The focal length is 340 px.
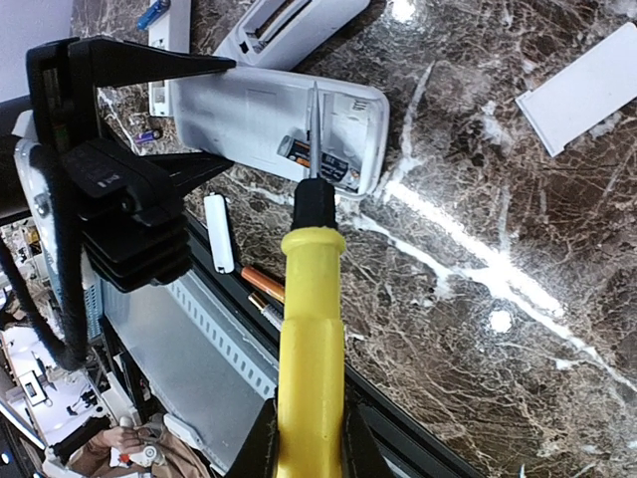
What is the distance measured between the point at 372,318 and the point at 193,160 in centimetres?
13.9

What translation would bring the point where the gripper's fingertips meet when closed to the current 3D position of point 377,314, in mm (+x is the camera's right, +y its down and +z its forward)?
(39, -9, 96)

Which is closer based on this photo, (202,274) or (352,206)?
(352,206)

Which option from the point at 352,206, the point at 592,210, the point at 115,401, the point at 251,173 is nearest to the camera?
the point at 592,210

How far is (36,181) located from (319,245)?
0.082 meters

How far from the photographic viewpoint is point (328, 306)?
0.087 m

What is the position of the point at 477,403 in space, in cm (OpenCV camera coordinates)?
(4.8, 4.7, 8.1)

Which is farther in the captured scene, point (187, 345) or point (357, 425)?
point (187, 345)

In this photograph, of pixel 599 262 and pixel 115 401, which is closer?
pixel 599 262

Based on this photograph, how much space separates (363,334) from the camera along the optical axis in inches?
7.91

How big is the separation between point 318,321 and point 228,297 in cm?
22.1

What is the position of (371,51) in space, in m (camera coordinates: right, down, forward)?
(0.030, -0.088, 0.142)

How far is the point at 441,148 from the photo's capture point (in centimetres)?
13.8

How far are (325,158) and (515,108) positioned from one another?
87 millimetres

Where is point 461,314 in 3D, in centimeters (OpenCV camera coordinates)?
(7.6, 3.7, 15.5)

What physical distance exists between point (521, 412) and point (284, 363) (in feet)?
0.496

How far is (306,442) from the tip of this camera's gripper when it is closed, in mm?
23

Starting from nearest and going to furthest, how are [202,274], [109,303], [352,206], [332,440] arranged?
1. [332,440]
2. [352,206]
3. [202,274]
4. [109,303]

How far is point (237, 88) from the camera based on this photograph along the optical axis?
0.157m

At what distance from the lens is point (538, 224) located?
120 mm

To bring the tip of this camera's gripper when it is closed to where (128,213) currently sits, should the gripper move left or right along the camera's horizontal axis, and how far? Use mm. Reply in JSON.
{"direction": "left", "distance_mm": 46}

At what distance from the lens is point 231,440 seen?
1.359 ft

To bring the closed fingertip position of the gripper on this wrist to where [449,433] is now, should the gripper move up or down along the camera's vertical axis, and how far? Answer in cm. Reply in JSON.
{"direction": "down", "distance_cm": 7.1}

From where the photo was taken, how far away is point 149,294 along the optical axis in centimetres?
41.5

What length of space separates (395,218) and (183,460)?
893mm

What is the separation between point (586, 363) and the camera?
0.382 feet

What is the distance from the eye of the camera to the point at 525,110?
0.351 feet
